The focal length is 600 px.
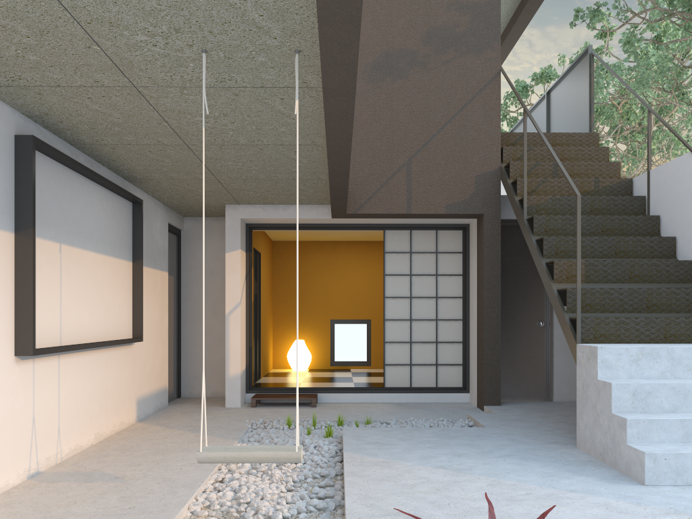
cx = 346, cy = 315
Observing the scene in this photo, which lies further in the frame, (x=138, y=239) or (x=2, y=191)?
(x=138, y=239)

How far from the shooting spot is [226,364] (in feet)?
21.1

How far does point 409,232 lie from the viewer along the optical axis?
22.7 ft

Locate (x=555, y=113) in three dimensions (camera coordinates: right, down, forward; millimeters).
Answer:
(2727, -2643, 7779)

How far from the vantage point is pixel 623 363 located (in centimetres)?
386

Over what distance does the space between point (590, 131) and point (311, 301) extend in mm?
4765

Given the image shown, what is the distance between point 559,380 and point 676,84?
3.96 m

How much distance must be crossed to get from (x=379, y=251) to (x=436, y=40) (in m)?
3.93

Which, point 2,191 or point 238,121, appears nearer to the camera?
point 2,191

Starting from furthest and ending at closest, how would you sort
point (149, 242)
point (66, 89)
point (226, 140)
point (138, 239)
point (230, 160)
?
point (149, 242), point (138, 239), point (230, 160), point (226, 140), point (66, 89)

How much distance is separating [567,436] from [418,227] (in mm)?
3114

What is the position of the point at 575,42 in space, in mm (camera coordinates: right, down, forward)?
(6772, -8058, 17610)

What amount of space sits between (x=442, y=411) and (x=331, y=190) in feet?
8.57

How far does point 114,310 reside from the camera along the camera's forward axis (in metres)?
4.95

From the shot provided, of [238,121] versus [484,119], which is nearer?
[238,121]

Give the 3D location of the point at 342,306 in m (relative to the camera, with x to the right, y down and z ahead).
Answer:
(-0.05, -0.15, 9.61)

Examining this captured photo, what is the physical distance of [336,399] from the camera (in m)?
6.80

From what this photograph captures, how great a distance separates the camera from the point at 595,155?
6.18 metres

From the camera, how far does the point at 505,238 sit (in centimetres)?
657

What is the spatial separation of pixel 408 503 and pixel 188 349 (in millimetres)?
4854

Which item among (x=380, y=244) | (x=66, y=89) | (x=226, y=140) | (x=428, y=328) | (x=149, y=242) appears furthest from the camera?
(x=380, y=244)

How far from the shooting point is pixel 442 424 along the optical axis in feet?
17.6

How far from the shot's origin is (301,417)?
19.1 feet
